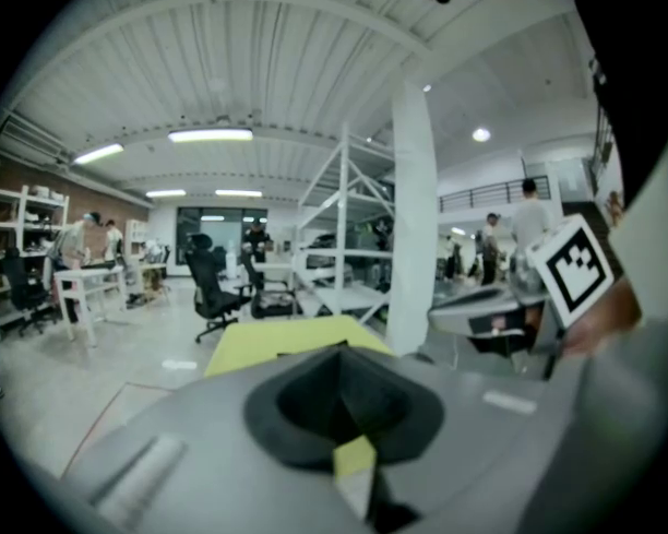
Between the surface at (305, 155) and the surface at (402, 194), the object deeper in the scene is the surface at (305, 155).
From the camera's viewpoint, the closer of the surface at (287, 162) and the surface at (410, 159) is the surface at (410, 159).
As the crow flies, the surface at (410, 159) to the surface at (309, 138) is 1.96 m.
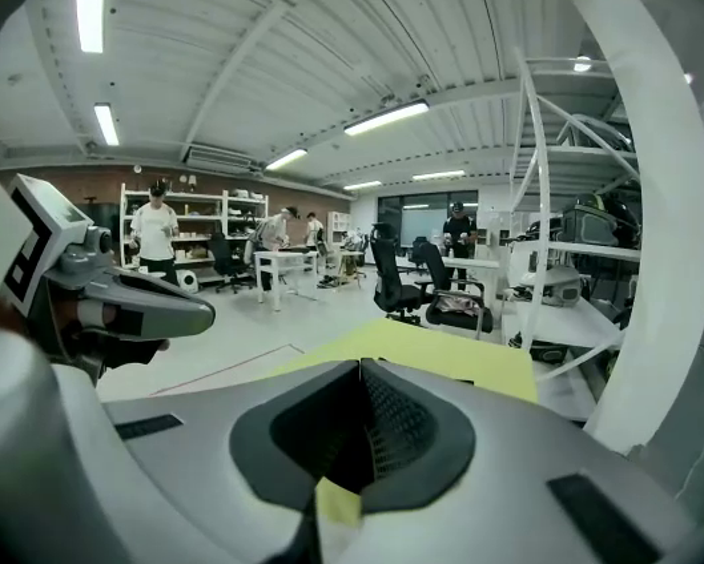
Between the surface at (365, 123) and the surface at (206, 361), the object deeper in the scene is the surface at (365, 123).
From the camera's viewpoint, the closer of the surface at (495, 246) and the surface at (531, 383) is the surface at (531, 383).
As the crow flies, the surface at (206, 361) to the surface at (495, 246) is 5.85 m.
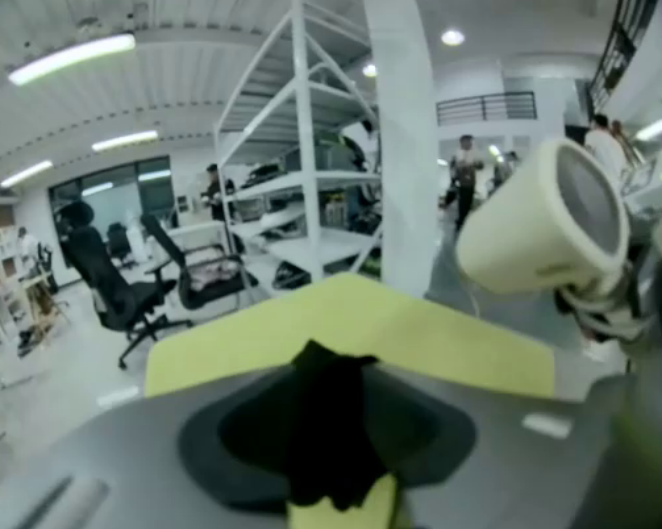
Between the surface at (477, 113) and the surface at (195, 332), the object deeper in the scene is the surface at (477, 113).
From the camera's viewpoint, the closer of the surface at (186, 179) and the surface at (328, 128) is the surface at (328, 128).
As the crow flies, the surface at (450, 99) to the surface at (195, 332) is 7.51 m.
